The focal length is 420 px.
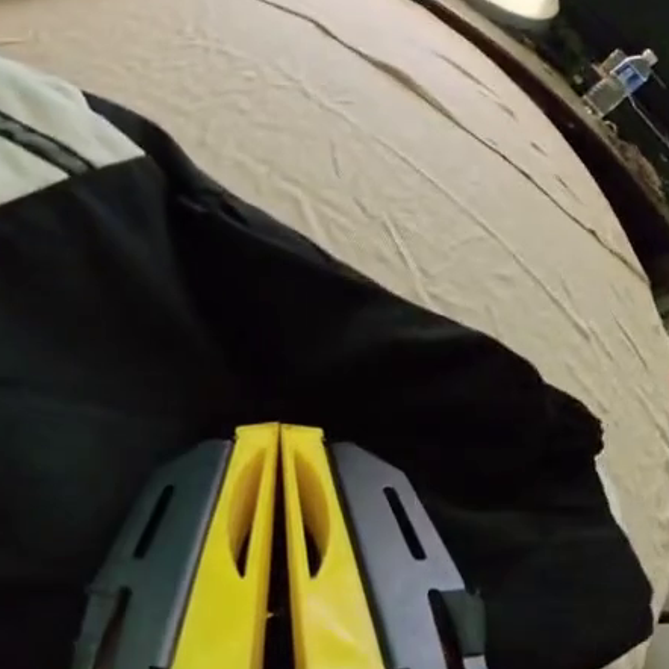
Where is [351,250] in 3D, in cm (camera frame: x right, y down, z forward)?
(1.1, -5.1, 25.7)

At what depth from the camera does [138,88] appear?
25.1 cm

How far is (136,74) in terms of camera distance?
0.846ft

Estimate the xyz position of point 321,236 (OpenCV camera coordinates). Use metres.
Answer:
(-0.007, -0.058, 0.250)

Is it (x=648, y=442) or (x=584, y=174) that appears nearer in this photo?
(x=648, y=442)

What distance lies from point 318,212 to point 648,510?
1.244 feet

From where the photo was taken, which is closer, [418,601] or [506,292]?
[418,601]

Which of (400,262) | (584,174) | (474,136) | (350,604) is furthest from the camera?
(584,174)

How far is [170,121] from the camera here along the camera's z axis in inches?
9.65

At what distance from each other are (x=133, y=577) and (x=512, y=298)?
322 millimetres

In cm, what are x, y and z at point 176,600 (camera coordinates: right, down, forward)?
(-2.7, 4.5, 5.9)

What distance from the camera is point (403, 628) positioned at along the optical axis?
2.30 inches

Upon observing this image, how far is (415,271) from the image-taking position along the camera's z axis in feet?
0.905

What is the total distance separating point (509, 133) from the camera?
0.524 m

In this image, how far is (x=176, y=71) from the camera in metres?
0.276

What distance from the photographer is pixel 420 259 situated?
0.285 metres

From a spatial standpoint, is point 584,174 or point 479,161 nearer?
point 479,161

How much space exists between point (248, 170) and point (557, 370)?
0.264m

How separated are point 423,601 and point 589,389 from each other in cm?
33.4

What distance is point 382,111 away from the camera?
0.372 m

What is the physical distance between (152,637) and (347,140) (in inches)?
13.19

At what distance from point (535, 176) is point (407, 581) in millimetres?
541

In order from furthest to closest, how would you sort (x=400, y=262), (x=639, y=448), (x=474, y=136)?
(x=474, y=136) → (x=639, y=448) → (x=400, y=262)
